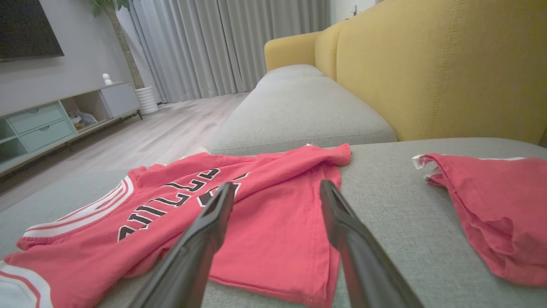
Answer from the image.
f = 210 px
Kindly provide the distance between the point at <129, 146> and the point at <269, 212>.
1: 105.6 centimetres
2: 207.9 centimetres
2

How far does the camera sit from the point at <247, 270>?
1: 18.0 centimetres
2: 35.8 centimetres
1

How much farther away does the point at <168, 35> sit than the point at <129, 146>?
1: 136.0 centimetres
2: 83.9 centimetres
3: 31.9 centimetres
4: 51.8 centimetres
1

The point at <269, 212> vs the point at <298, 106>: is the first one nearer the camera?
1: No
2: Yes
2

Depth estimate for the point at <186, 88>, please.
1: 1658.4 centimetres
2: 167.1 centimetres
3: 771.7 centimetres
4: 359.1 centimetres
4

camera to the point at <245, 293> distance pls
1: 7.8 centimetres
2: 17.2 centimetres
2

